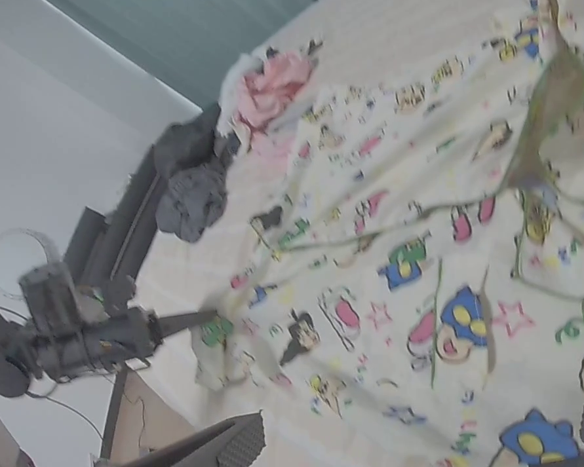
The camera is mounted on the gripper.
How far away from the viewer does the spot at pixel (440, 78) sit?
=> approximately 33.9 centimetres
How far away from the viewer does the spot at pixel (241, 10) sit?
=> approximately 180.8 centimetres
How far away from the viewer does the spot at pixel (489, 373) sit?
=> approximately 16.4 centimetres
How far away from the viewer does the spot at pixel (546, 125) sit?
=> approximately 16.4 centimetres
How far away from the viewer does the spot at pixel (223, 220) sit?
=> approximately 70.9 centimetres
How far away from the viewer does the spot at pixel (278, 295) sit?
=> approximately 39.2 centimetres
